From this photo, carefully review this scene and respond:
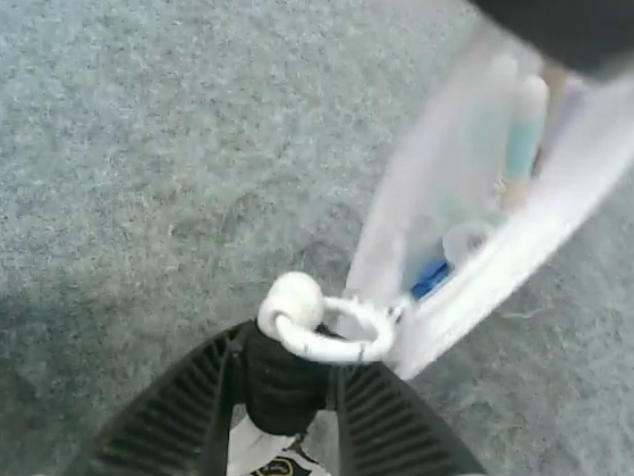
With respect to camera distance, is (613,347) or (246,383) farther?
(613,347)

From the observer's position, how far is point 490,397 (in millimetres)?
252

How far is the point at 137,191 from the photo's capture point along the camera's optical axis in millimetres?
249

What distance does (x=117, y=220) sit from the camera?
0.240 m

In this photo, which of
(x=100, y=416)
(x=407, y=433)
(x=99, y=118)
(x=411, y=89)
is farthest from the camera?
(x=411, y=89)

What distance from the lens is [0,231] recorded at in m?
0.223

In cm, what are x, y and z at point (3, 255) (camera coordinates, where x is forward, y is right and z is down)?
(21.9, -13.3, 0.7)

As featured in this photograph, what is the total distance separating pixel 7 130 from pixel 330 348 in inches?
8.48

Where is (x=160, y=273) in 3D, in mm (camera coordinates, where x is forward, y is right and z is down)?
(234, -71, 16)

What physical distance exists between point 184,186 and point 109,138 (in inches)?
1.77

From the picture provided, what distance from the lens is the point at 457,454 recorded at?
0.280ft

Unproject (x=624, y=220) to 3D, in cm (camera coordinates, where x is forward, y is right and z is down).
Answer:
(34.1, 20.5, -1.1)

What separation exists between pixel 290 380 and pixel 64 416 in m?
0.131

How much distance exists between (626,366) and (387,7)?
279mm

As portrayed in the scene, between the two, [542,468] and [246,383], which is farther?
[542,468]

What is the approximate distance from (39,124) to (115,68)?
2.05 inches

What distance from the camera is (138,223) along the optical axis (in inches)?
9.53

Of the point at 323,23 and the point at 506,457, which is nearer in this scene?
the point at 506,457

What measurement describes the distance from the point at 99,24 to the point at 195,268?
15.6cm

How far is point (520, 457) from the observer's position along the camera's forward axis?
24.2 cm

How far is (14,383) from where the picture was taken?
0.199m

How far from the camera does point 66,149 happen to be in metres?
0.249

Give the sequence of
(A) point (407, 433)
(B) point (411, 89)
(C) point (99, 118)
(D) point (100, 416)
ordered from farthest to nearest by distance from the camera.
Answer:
(B) point (411, 89) > (C) point (99, 118) > (D) point (100, 416) > (A) point (407, 433)
